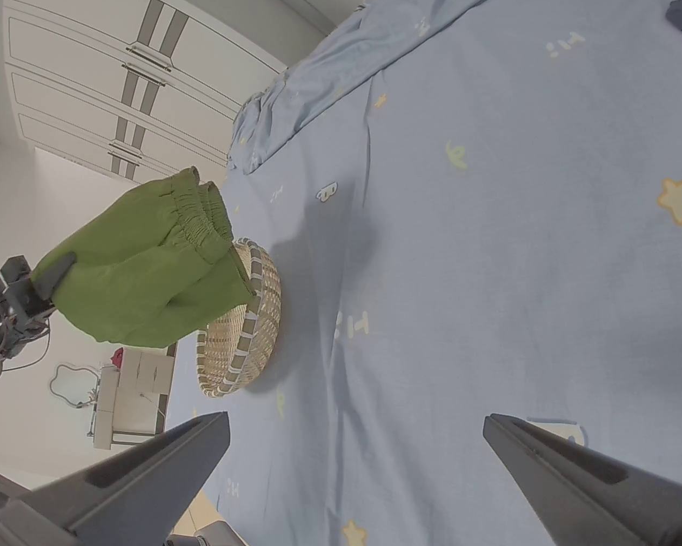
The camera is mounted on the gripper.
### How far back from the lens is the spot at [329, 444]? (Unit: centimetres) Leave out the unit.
29.5

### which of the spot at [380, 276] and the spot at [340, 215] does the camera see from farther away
spot at [340, 215]

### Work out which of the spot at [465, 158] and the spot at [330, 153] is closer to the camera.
spot at [465, 158]

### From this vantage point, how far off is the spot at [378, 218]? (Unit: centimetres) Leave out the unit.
35.9

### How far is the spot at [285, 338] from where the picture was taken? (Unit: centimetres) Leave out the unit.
42.6

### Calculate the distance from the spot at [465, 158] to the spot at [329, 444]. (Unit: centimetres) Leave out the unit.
36.2

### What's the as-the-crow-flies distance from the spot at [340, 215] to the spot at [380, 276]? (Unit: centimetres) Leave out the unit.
14.2

